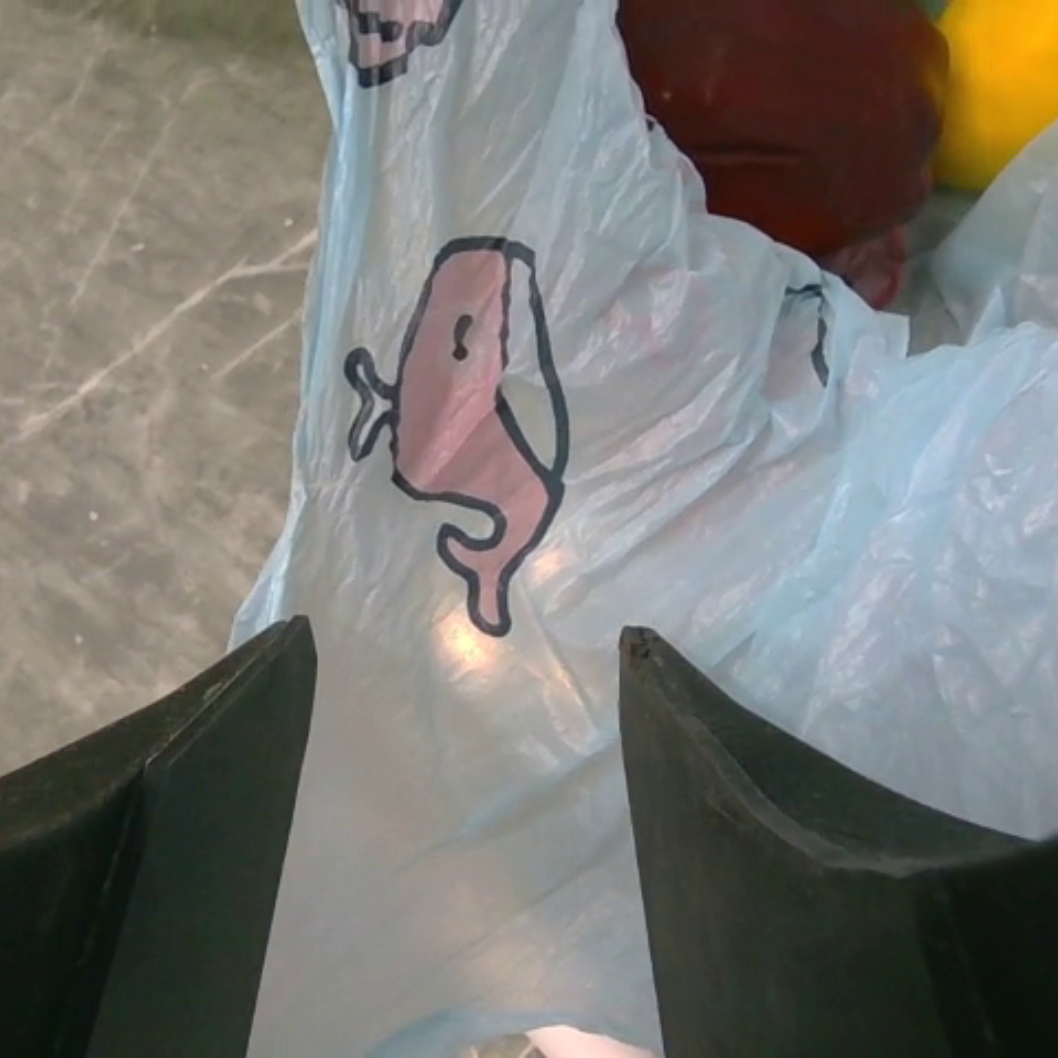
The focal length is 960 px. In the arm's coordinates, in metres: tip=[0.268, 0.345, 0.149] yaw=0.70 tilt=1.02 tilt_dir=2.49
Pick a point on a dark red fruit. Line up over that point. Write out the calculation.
Dark red fruit: pixel (779, 100)
Spot straight below the gripper: (466, 644)
Error right in the picture ≈ 0.048 m
Error up in the picture ≈ 0.113 m
Picture right, in the arm's axes = (cos(yaw), sin(yaw)) = (cos(0.70), sin(0.70)) = (0.765, 0.644)
Picture up, in the arm's axes = (-sin(yaw), cos(yaw)) = (-0.644, 0.765)
Move = error right · picture right + error up · picture up = 0.048 · (0.765, 0.644) + 0.113 · (-0.644, 0.765) = (-0.036, 0.117) m
New position = tip + move = (0.268, 0.345) + (-0.036, 0.117) = (0.232, 0.462) m
Distance to move = √((-0.036)² + 0.117²) = 0.122 m
Lined up already (within 0.02 m)? 0.122 ≥ 0.02, so no
